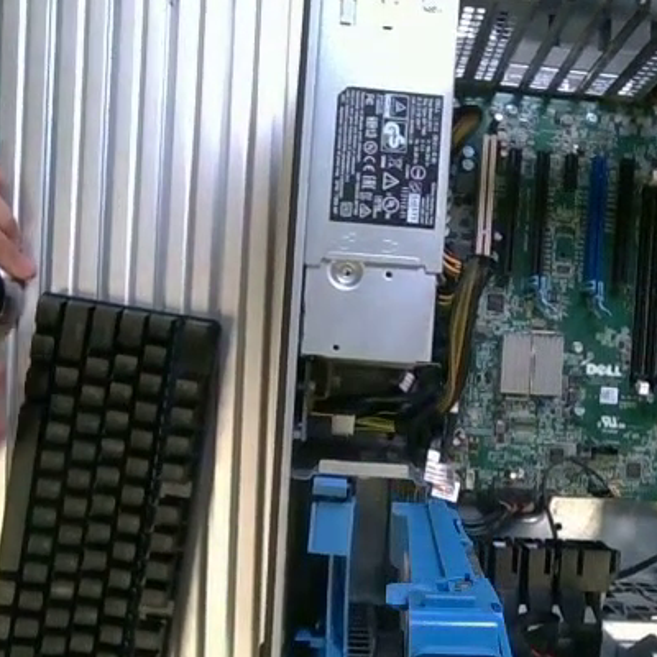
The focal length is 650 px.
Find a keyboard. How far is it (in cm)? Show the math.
Location: (87, 526)
Endpoints: (3, 539), (183, 569)
Apparent size = √((183 - 3)² + (569 - 539)²) = 182 px
Real size ≈ 12.5 cm
Distance from the camera = focal length · real size / apparent size = 650 · 12.5 / 182 = 44.6 cm
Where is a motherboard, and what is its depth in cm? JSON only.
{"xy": [646, 247], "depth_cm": 46.8}
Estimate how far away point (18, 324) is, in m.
0.467
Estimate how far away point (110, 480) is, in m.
0.438
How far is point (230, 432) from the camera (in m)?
0.474
